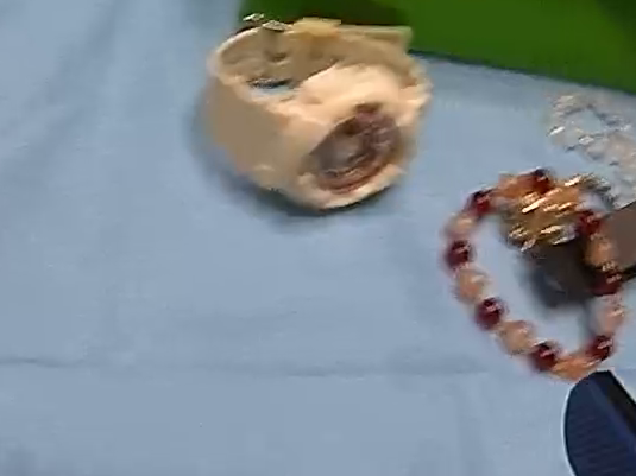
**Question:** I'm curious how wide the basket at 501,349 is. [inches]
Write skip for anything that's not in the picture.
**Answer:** skip

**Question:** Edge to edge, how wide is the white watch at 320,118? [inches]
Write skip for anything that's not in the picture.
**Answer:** Looks like 2.4 inches.

